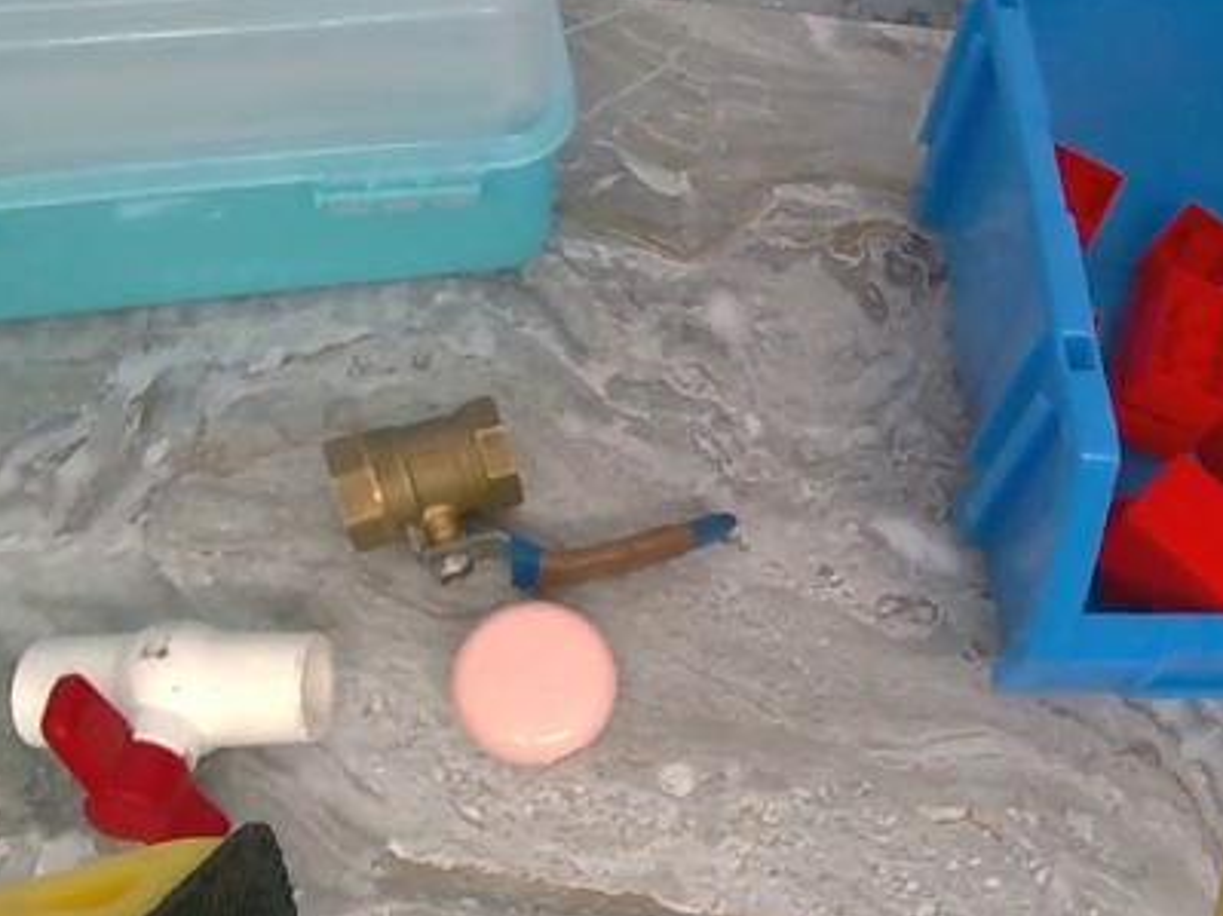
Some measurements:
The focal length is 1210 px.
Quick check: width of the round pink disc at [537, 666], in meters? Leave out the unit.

0.047

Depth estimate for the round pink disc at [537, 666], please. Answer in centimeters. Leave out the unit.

35.8

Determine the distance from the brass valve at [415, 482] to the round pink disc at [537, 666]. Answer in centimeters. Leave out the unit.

6.8

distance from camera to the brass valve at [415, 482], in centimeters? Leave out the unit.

36.8

